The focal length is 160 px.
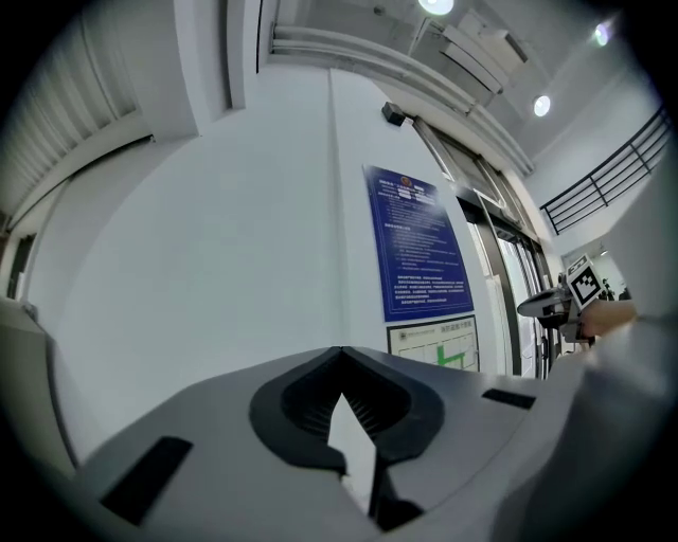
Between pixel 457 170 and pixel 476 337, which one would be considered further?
pixel 457 170

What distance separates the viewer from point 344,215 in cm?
35.8

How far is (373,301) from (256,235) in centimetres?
26.7

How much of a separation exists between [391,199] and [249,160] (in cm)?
41.5

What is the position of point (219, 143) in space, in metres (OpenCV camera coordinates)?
(-0.392, -0.417, 0.369)

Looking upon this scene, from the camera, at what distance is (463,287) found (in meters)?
0.381

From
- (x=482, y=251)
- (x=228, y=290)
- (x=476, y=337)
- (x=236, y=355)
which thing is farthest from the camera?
(x=482, y=251)

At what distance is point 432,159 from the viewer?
620 millimetres

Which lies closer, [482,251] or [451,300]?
[451,300]

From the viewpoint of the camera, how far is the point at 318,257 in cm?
31.2

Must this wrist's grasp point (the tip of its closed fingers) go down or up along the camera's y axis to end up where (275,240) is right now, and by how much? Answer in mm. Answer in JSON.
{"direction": "up", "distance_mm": 112}

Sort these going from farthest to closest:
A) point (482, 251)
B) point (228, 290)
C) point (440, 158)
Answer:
point (440, 158)
point (482, 251)
point (228, 290)

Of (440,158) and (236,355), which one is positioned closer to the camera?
(236,355)

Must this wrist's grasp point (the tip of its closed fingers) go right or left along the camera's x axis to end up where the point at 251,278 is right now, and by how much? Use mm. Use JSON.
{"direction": "left", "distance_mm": 167}

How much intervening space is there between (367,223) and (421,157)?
54.3 cm

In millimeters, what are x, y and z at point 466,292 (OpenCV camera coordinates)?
(356, 64, 378)

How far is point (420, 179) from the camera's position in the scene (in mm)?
497

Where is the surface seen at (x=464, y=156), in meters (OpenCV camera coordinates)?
(2.416, -2.207, 2.228)

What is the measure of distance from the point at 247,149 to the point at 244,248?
347mm

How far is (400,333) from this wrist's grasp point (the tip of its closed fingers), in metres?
0.232

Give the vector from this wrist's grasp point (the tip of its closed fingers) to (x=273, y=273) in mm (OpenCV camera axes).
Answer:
(-128, -47, 173)

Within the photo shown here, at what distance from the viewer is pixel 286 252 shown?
0.988 feet

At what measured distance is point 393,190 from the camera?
43.0 cm

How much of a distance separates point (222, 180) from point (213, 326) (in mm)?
351

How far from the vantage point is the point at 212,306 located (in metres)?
0.237

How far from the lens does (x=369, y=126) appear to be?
57.2 centimetres

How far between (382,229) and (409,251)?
0.274ft
